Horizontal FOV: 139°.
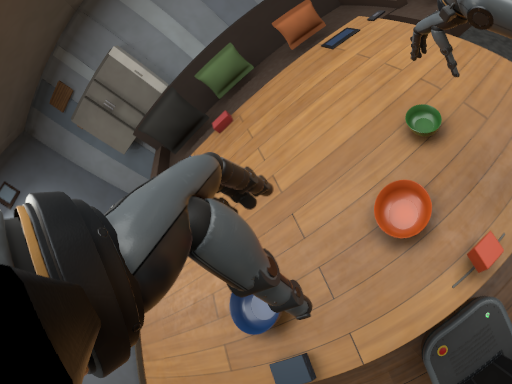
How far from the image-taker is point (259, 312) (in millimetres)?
508

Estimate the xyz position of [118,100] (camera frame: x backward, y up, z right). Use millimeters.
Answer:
(-2344, 1289, -1937)

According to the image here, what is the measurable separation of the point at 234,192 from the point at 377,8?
272.5 cm

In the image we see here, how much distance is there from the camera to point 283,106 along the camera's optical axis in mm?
879

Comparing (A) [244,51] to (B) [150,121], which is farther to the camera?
(A) [244,51]

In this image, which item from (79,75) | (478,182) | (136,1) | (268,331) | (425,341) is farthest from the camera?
(79,75)

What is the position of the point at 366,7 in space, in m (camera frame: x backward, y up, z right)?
(-1.553, 2.157, 1.292)

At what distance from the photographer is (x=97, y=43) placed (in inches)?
72.37

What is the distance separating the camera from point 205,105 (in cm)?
259.5

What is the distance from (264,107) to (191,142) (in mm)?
1737

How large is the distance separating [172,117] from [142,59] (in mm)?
1359

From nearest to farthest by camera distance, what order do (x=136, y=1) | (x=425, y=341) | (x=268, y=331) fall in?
(x=268, y=331) < (x=425, y=341) < (x=136, y=1)

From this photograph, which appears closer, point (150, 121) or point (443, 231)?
point (443, 231)

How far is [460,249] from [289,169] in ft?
1.801

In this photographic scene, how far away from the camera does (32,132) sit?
214.2cm

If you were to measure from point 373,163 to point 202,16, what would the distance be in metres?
3.025

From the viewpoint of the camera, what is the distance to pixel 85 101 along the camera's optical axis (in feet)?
7.013

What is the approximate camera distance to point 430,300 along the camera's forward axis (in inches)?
10.93

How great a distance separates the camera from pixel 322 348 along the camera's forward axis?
36.9cm

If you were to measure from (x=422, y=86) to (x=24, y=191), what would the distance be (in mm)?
4157

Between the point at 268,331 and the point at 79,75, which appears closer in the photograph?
the point at 268,331

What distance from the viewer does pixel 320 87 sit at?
0.779m

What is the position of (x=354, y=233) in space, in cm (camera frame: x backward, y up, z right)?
(-45.9, -9.9, 23.4)
